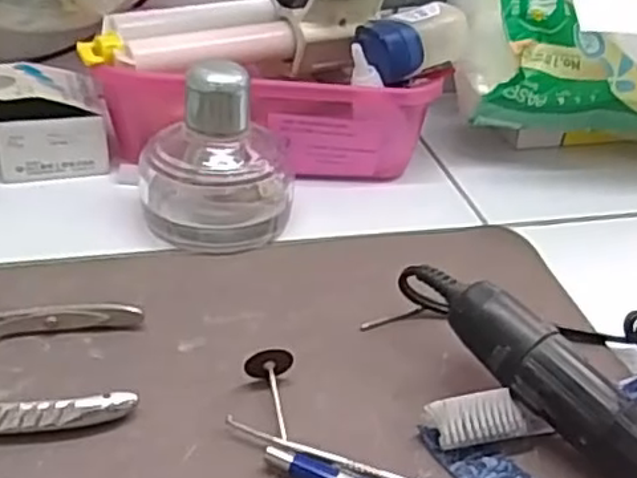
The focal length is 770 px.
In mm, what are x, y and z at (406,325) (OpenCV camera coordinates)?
(40, 39, 345)

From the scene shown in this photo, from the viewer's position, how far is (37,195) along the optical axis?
0.426 meters

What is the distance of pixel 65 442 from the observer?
0.928ft

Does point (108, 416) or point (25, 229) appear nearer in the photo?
point (108, 416)

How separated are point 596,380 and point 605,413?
1.3 centimetres

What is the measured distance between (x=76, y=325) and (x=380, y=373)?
125 mm

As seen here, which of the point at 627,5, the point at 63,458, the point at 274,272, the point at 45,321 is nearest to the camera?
the point at 63,458

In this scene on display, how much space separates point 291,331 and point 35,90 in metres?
0.193

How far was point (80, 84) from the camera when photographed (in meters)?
0.451

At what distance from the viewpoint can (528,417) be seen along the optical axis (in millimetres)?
287

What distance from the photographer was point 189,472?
0.896 ft

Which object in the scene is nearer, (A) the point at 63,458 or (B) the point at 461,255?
(A) the point at 63,458

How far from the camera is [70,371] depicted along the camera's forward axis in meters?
0.314

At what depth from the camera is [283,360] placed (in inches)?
12.10

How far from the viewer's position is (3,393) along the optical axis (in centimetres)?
30.1

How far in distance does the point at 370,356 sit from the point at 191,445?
0.084 metres

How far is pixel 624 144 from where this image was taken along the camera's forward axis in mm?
516

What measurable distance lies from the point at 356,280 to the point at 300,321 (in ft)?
0.135

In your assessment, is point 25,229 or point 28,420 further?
point 25,229

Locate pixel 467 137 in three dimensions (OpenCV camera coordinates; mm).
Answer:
(103, -70, 524)

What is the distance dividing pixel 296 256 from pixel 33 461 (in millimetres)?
153

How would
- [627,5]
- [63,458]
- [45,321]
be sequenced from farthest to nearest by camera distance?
[627,5], [45,321], [63,458]

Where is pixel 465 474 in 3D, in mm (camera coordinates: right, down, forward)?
(53, 85, 275)
